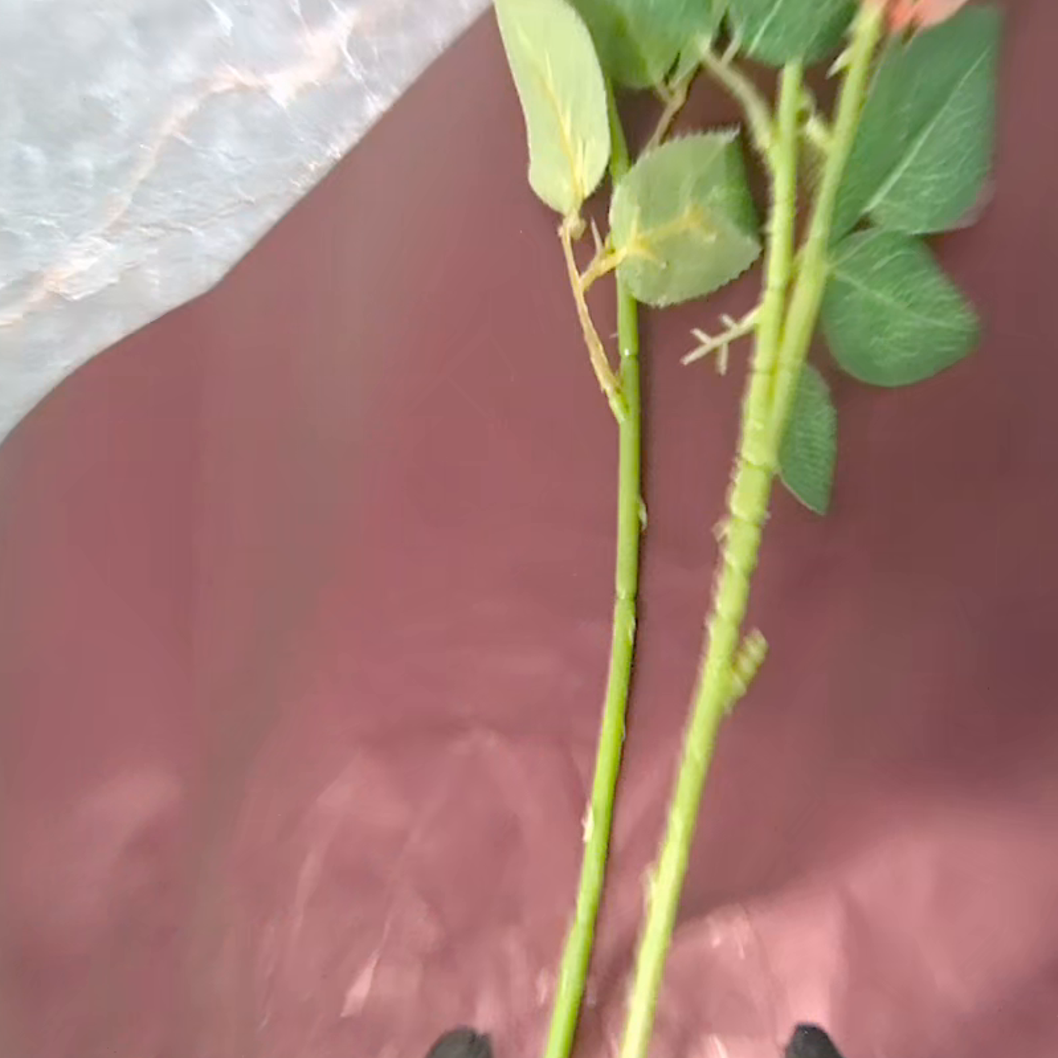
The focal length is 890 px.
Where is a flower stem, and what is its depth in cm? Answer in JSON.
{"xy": [619, 379], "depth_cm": 22.1}
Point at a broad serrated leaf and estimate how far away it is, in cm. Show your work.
Location: (901, 318)
Endpoints: (854, 235), (925, 378)
Size in pixels = sqrt((925 - 854)^2 + (378 - 235)^2) = 160 px
Actual size ≈ 3.3 cm
Distance from the camera = focal length * actual size / size in pixels = 890 * 3.3 / 160 = 18.4 cm
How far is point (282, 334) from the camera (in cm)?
26.3
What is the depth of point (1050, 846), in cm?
17.4
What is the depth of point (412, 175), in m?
0.259
